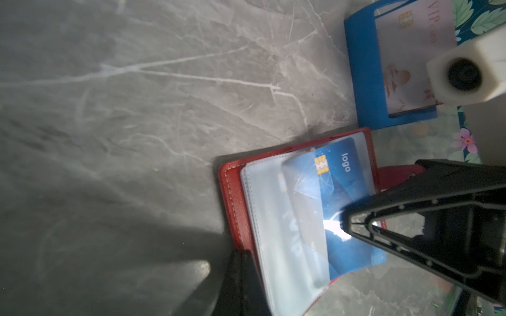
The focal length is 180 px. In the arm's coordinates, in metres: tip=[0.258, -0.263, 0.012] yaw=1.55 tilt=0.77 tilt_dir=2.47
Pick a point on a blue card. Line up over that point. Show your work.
Blue card: at (345, 175)
Going straight down, the gripper lands at: (236, 257)
Error right in the image: about 0.075 m
Error up in the image: about 0.044 m
Image right, in the arm's axes = (cos(yaw), sin(yaw)) = (cos(1.55), sin(1.55)) = (0.021, 1.000)
Image up, in the arm's axes = (-sin(yaw), cos(yaw)) = (-1.000, 0.021)
Move = error right * image right + error up * image up = 0.075 * (0.021, 1.000) + 0.044 * (-1.000, 0.021) = (-0.042, 0.076) m
Target = tip + move = (0.258, -0.263) + (-0.042, 0.076) = (0.216, -0.187) m
Length of the move = sqrt((-0.042)^2 + 0.076^2) = 0.087 m
Lined up already (within 0.02 m)? 0.087 >= 0.02, so no
